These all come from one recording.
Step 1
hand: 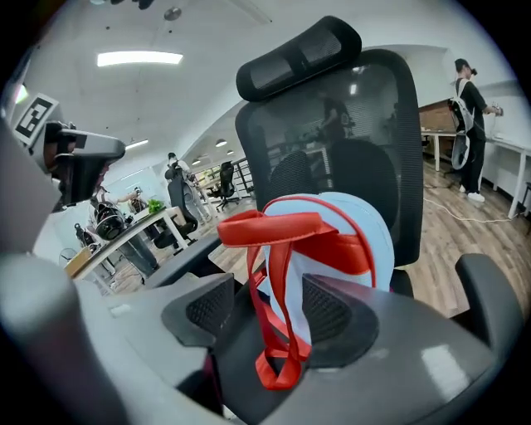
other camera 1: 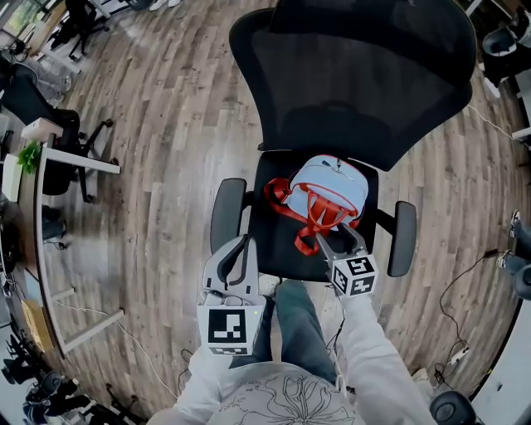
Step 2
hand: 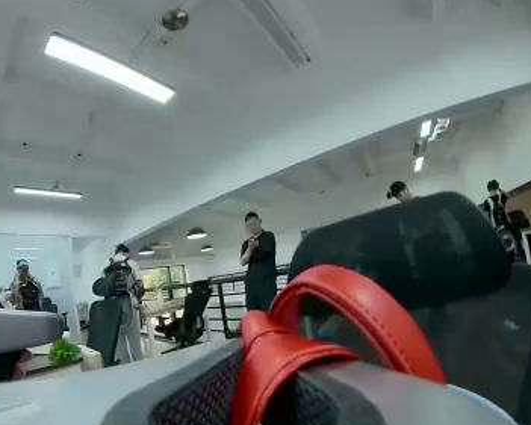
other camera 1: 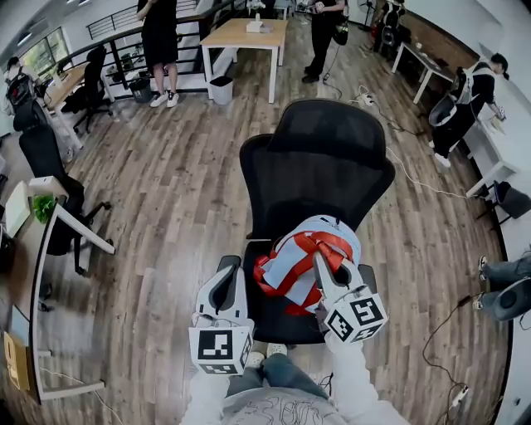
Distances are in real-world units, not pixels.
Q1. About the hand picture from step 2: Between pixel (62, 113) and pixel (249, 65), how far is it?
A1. 2.88 metres

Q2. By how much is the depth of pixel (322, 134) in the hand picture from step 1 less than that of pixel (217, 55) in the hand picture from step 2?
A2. 2.26 metres

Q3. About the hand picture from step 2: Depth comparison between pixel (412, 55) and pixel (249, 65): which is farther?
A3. pixel (249, 65)

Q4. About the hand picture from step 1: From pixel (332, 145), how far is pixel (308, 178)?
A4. 0.10 metres

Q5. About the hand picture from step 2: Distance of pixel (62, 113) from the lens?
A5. 2.62 metres

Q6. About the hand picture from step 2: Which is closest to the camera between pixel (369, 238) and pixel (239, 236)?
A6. pixel (369, 238)

